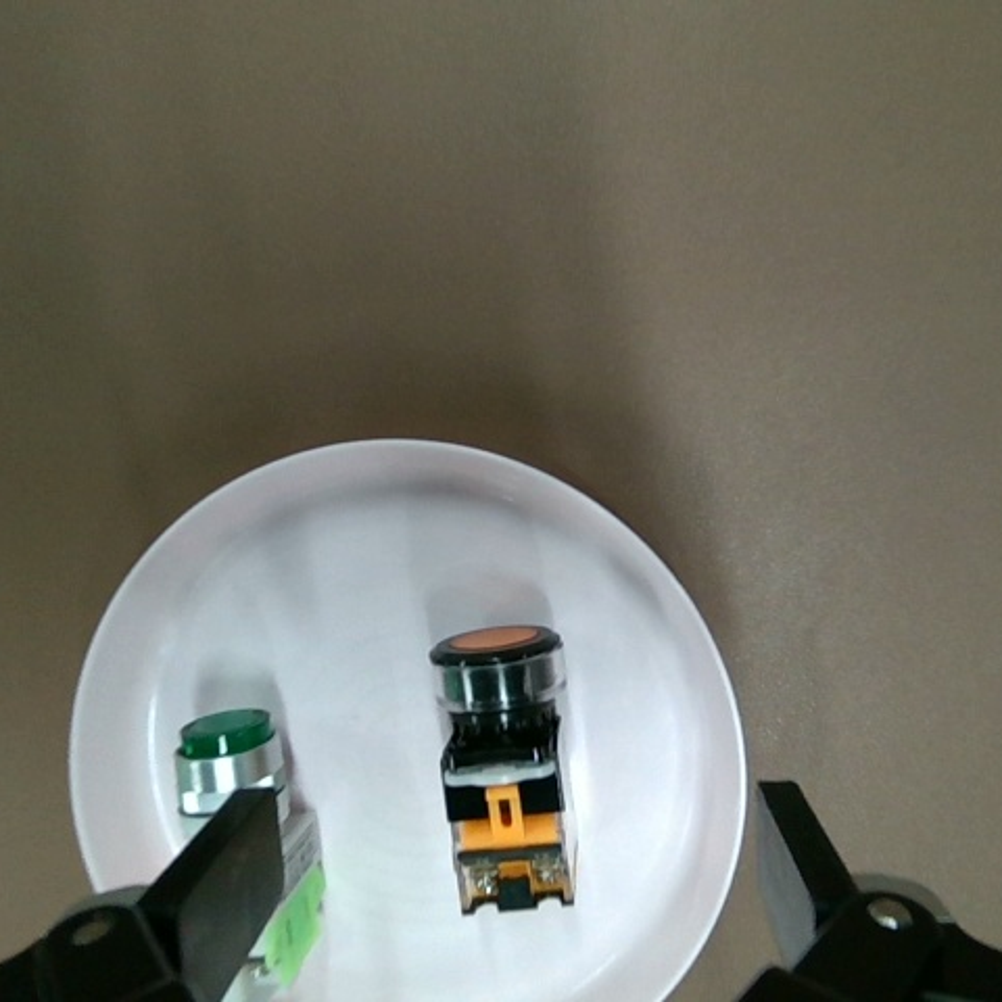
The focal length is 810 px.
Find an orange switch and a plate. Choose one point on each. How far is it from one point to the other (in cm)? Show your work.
Orange switch: pixel (506, 769), depth ≈ 19.7 cm
Plate: pixel (399, 481), depth ≈ 22.2 cm
Difference across the image ≈ 7.8 cm
Depth difference = 22.2 − 19.7 = 2.5 cm
Straight-line distance = √(difference across the image² + depth difference²) = √(7.8² + 2.5²) = 8.2 cm
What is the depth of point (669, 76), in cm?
22.0
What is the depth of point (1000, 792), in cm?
22.8
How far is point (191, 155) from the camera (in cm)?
22.7
